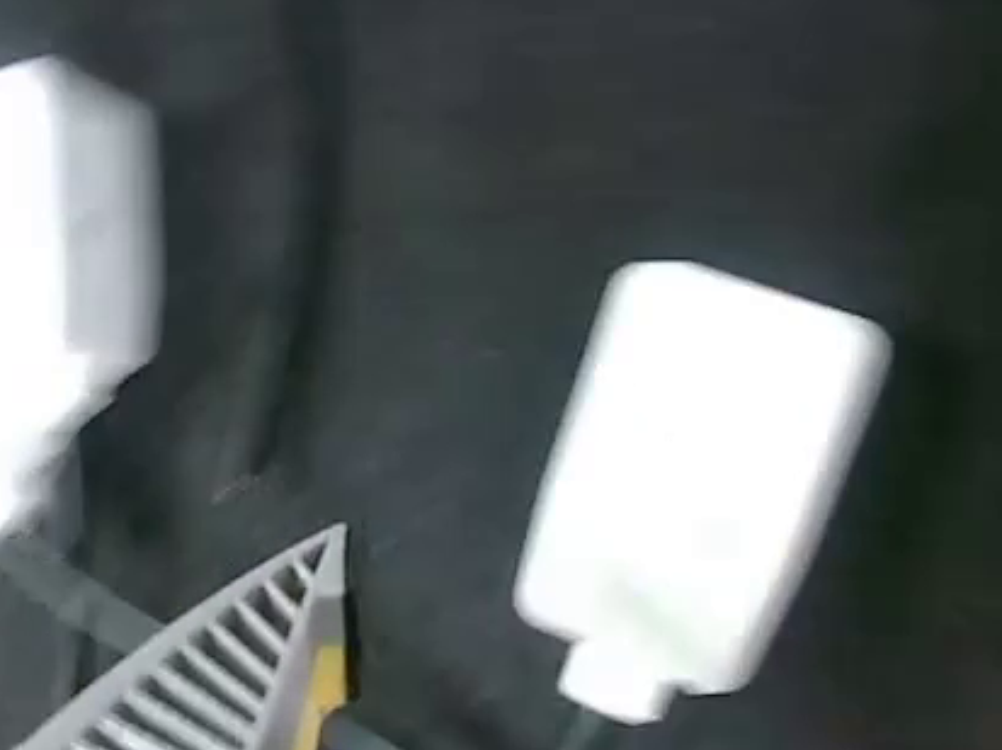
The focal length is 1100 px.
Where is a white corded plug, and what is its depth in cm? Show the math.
Pixel: (721, 401)
Endpoints: (616, 719), (760, 286)
Apparent size = √((760 - 616)² + (719 - 286)²) = 456 px
Actual size ≈ 6.0 cm
Depth = focal length · actual size / apparent size = 1100 · 6.0 / 456 = 14.5 cm
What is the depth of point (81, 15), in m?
0.22
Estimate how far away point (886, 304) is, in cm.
15.4
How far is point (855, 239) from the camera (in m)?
0.16
